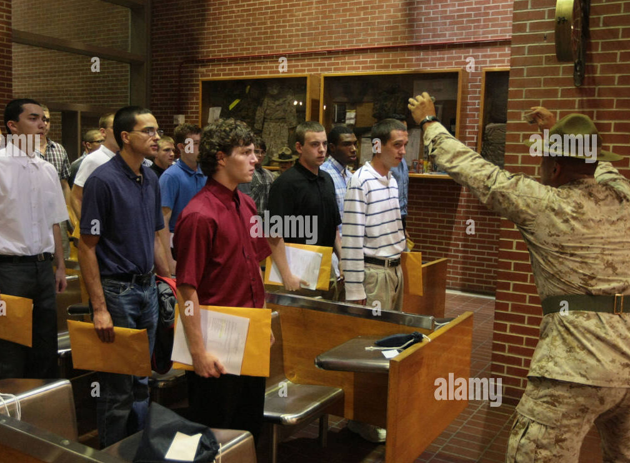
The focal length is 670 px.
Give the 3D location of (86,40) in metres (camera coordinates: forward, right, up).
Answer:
(11.13, -3.79, 3.16)

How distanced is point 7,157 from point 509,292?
11.1 feet

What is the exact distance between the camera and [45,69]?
11.5 metres

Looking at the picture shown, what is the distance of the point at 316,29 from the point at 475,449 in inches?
276

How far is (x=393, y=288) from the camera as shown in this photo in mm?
4346

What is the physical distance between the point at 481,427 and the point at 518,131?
203cm

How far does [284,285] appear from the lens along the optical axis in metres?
3.75

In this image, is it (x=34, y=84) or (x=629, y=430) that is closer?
(x=629, y=430)

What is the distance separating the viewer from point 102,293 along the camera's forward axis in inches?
122

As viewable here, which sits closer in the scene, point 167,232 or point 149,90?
point 167,232

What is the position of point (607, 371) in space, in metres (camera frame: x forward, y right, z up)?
(2.37, 1.01, -0.49)

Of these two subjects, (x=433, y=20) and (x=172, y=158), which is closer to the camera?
(x=172, y=158)

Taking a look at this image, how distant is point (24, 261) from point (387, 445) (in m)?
2.19

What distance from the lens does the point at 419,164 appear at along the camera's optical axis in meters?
8.91

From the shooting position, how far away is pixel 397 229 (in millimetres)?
4369

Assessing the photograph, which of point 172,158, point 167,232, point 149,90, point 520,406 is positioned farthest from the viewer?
point 149,90

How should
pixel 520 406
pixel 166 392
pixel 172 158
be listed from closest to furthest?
pixel 520 406, pixel 166 392, pixel 172 158

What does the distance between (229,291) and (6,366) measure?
167 centimetres

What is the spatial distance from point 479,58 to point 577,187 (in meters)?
6.35

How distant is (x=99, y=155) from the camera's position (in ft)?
14.9

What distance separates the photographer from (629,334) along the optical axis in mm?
2429

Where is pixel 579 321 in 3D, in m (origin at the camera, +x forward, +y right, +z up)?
(2.44, 0.94, -0.32)

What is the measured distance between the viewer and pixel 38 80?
11.5 meters
